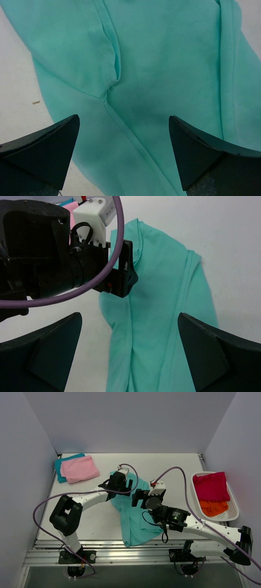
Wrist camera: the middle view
The estimated depth of the cloth located at (163, 298) from the camera is 39.7 cm.
The lateral move that lines the hand up with the cloth located at (163, 298) is 8.6 cm right.
